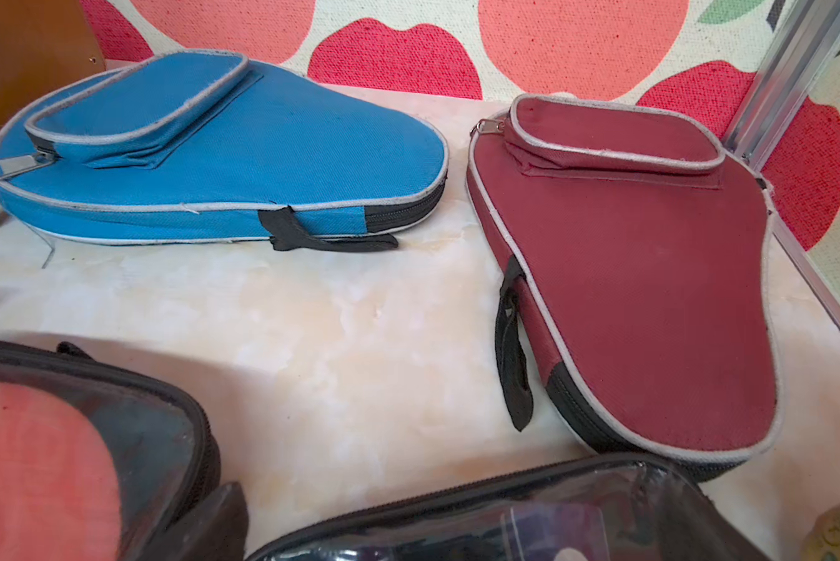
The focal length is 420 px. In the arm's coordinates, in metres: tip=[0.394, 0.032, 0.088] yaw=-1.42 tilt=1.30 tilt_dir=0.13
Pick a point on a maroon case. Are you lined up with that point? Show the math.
Maroon case: at (625, 218)
Where the gripper would land if lowered vertically: (437, 560)
Gap right in the picture ≈ 0.106 m
Gap up in the picture ≈ 0.164 m
Picture right, in the arm's axes = (cos(yaw), sin(yaw)) = (cos(-1.42), sin(-1.42)) = (0.150, -0.989)
Picture up, in the arm's axes = (-sin(yaw), cos(yaw)) = (0.989, 0.150)
Move = gap right × picture right + gap up × picture up = 0.106 × (0.150, -0.989) + 0.164 × (0.989, 0.150) = (0.178, -0.080) m
Goal = tip + move = (0.394, 0.032) + (0.178, -0.080) = (0.572, -0.048) m
Distance to move = √(0.178² + (-0.080)²) = 0.195 m
Lined up (within 0.02 m)? 0.195 ≥ 0.02, so no
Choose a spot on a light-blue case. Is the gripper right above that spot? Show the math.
Light-blue case: at (196, 145)
Where the gripper would land if lowered vertically: (437, 560)
Gap right in the picture ≈ -0.149 m
Gap up in the picture ≈ 0.193 m
Picture right, in the arm's axes = (cos(yaw), sin(yaw)) = (cos(-1.42), sin(-1.42)) = (0.150, -0.989)
Picture up, in the arm's axes = (-sin(yaw), cos(yaw)) = (0.989, 0.150)
Move = gap right × picture right + gap up × picture up = -0.149 × (0.150, -0.989) + 0.193 × (0.989, 0.150) = (0.169, 0.176) m
Goal = tip + move = (0.394, 0.032) + (0.169, 0.176) = (0.563, 0.208) m
Distance to move = √(0.169² + 0.176²) = 0.244 m
Lined up (within 0.02 m)? 0.244 ≥ 0.02, so no
